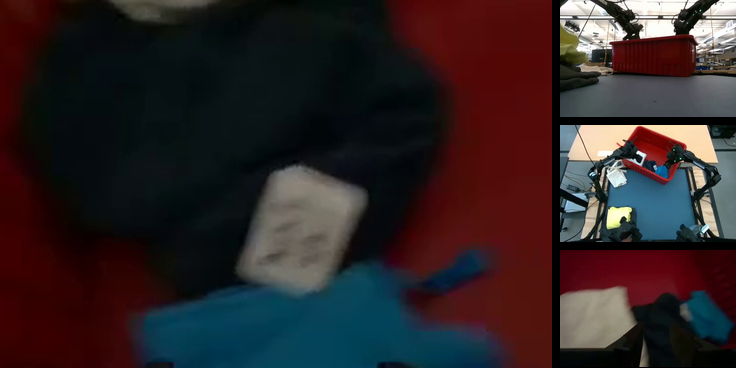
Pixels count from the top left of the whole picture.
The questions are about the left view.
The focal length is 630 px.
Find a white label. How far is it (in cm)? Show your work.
Pixel: (301, 229)
Edge pixels: (278, 290), (324, 175)
Size in the image = √((324 - 278)² + (290 - 175)²) = 124 px
True size ≈ 5.5 cm
Depth = focal length × true size / size in the image = 630 × 5.5 / 124 = 27.9 cm
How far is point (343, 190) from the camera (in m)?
0.276
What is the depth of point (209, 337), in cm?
27.5
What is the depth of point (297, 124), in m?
0.284
